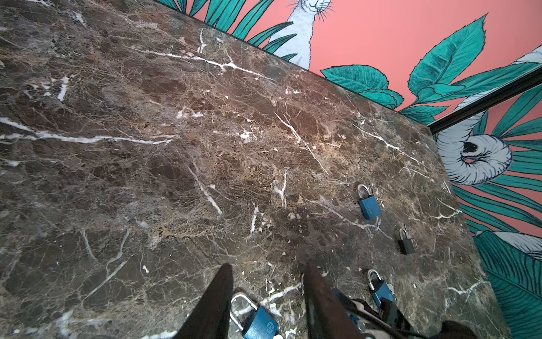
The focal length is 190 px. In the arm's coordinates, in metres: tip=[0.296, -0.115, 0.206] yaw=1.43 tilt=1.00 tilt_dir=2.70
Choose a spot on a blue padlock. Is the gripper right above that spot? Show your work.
Blue padlock: at (381, 291)
Spot straight below the gripper: (201, 270)
Error right in the picture: about 0.311 m
Error up in the picture: about -0.037 m
Picture right, in the arm's axes = (cos(yaw), sin(yaw)) = (cos(1.43), sin(1.43)) = (0.140, 0.990)
Picture up, in the arm's axes = (-sin(yaw), cos(yaw)) = (-0.990, 0.140)
Move = error right * picture right + error up * picture up = 0.311 * (0.140, 0.990) + (-0.037) * (-0.990, 0.140) = (0.080, 0.303) m
Target = tip + move = (0.296, -0.115) + (0.080, 0.303) = (0.376, 0.188) m
Distance to move = sqrt(0.080^2 + 0.303^2) = 0.313 m
Lined up (within 0.02 m)? 0.313 >= 0.02, so no
